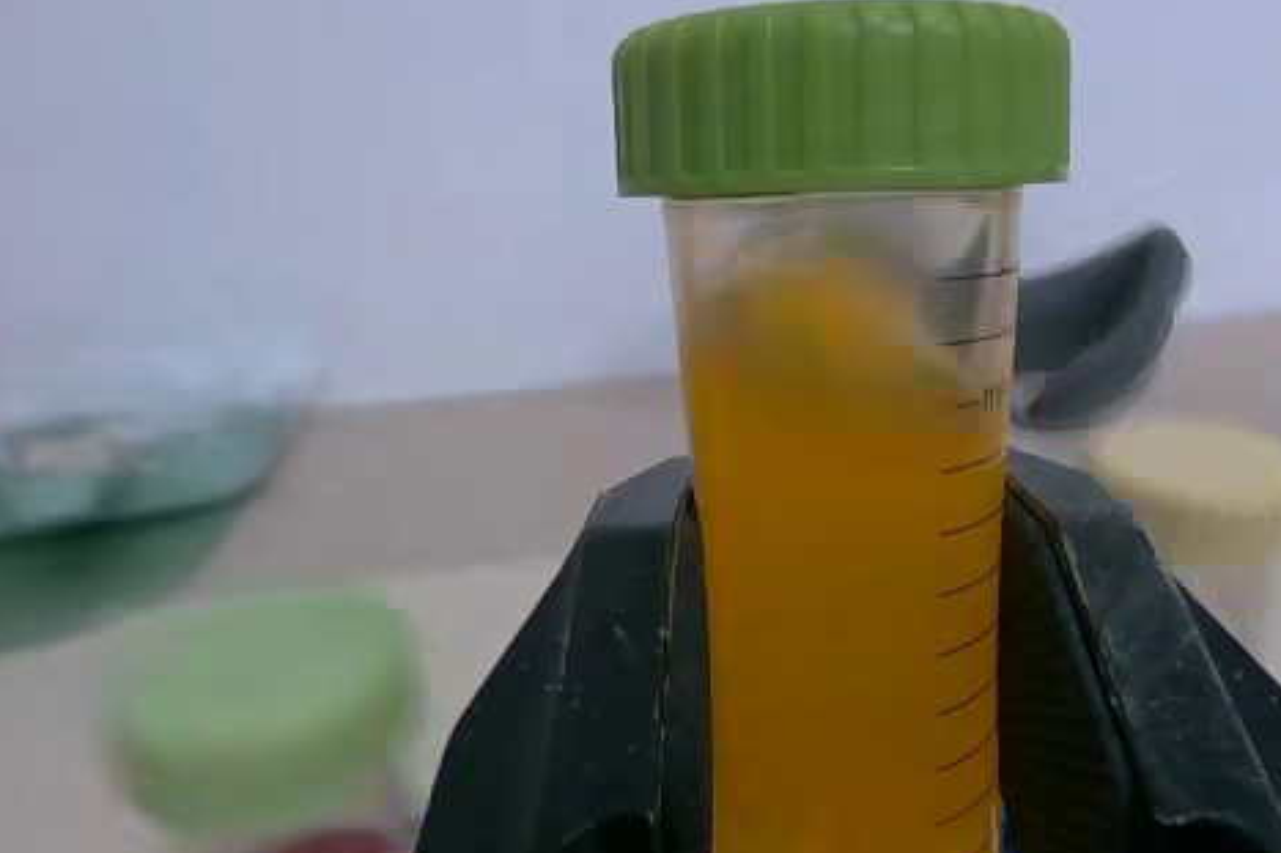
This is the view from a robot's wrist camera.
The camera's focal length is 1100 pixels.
Q1. What's the physical length of the green cap at 887,94? Measure in centimeters.
A1. About 3.1 centimetres.

Q2. Check whether the green cap at 887,94 measures more than 3 centimetres from side to side. Reply YES or NO.
A2. NO.

Q3. Depth of the green cap at 887,94 from the viewer? Measure in centimeters.
A3. About 6.7 centimetres.

